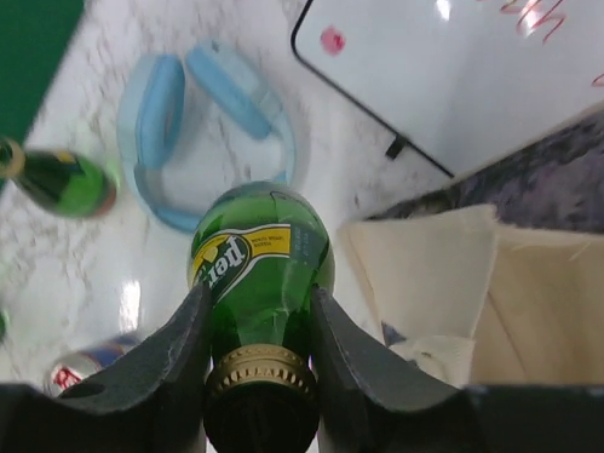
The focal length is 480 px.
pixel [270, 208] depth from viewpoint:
19.2cm
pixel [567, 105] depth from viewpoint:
44.4cm
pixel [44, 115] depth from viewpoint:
53.8cm
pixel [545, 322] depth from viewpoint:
48.1cm
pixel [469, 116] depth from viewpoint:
49.0cm
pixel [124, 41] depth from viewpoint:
55.3cm
